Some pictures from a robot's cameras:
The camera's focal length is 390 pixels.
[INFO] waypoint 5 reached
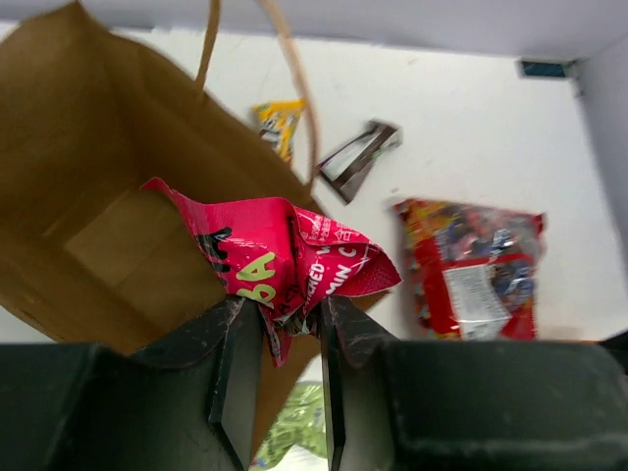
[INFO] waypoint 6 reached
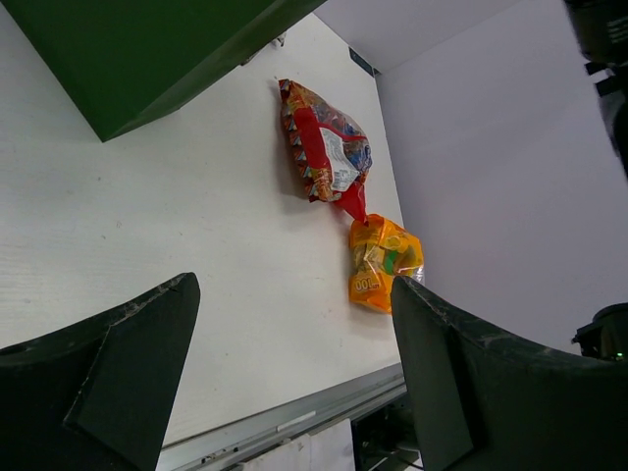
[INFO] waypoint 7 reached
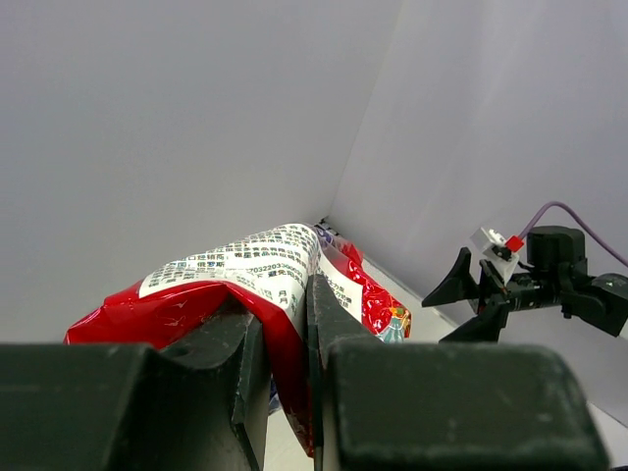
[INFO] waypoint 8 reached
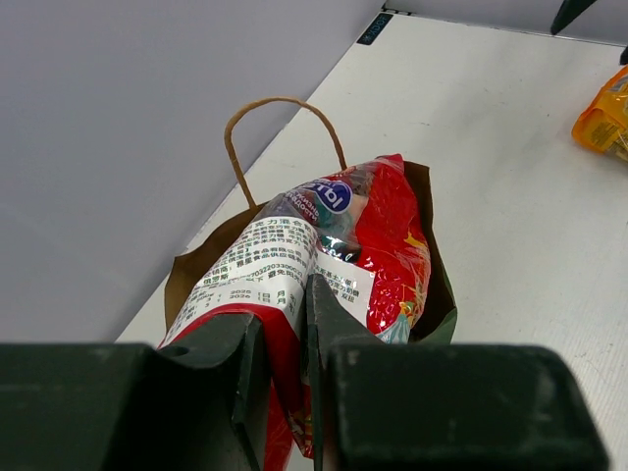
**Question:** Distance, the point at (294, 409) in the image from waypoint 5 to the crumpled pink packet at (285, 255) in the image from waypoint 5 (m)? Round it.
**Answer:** 0.35

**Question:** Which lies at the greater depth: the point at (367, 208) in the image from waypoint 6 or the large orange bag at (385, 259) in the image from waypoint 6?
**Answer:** point at (367, 208) in the image from waypoint 6

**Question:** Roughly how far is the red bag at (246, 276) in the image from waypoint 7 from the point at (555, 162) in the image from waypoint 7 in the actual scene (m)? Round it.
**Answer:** 0.76

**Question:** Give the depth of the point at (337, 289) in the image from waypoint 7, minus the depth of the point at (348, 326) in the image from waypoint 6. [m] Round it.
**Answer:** -0.45

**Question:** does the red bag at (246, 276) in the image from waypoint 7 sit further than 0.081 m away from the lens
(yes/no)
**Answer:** Yes.

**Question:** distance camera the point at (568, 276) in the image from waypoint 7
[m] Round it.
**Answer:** 0.54

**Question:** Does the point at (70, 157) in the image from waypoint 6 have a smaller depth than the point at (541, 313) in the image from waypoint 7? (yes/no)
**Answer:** Yes.

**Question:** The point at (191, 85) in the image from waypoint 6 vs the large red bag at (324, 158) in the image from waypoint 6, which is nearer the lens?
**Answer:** point at (191, 85) in the image from waypoint 6

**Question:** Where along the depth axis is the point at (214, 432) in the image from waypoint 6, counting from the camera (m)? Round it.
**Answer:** 0.39

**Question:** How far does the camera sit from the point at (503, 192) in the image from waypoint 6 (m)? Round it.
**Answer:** 0.81

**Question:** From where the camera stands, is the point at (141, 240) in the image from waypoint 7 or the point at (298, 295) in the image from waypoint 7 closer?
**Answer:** point at (298, 295) in the image from waypoint 7

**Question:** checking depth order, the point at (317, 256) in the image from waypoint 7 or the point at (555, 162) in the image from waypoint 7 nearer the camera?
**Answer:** point at (317, 256) in the image from waypoint 7

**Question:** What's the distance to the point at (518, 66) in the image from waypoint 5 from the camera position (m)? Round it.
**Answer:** 0.63

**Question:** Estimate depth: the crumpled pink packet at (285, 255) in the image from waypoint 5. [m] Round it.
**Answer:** 0.12

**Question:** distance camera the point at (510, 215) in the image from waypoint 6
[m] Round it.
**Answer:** 0.80

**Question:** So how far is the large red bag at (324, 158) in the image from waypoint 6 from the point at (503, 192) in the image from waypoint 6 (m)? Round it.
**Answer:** 0.48

